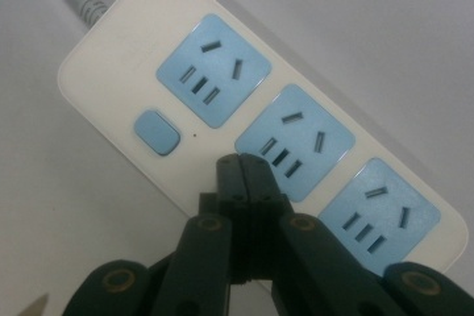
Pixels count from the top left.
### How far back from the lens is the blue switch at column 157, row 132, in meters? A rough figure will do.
0.11 meters

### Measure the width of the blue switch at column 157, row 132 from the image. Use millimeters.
13 millimeters

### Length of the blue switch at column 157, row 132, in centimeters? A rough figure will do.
2 centimeters

